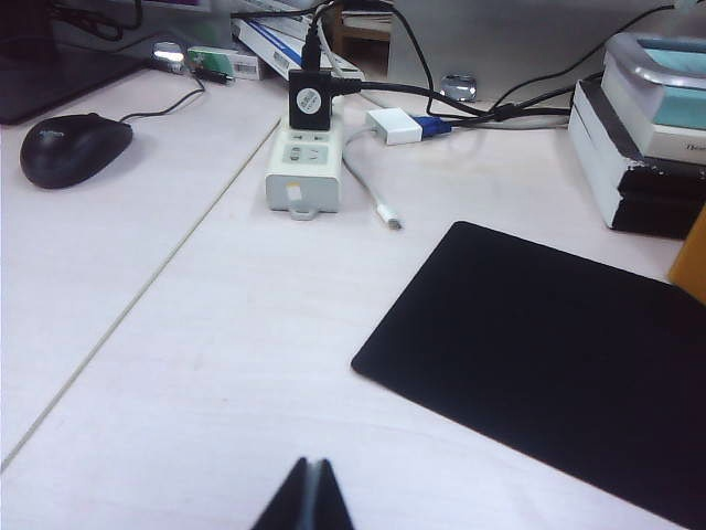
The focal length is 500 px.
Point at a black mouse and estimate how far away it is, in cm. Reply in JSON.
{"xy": [64, 149], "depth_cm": 39.9}
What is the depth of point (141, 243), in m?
0.351
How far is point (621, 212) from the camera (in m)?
0.393
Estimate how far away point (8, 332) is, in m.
0.278
